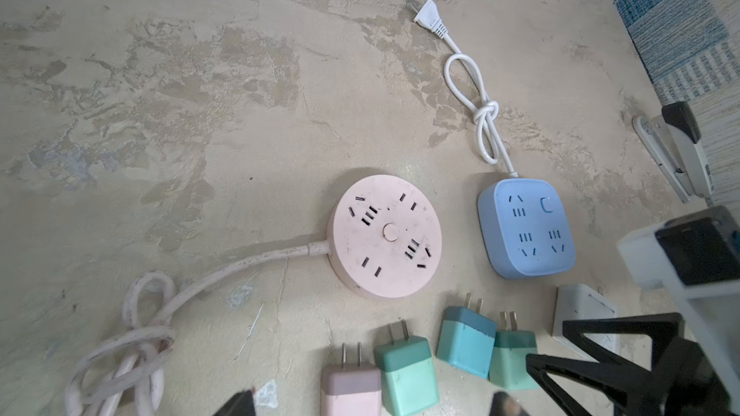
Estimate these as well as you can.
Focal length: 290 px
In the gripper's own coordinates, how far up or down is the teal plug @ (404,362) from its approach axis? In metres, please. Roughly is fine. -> down 0.11
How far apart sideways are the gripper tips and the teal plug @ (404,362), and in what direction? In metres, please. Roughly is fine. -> right 0.03
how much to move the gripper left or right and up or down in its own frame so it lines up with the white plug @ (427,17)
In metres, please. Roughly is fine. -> right 0.07, then up 0.13
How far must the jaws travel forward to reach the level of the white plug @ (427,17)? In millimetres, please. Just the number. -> 364
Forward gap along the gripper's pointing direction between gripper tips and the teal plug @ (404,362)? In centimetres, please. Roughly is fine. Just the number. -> 9
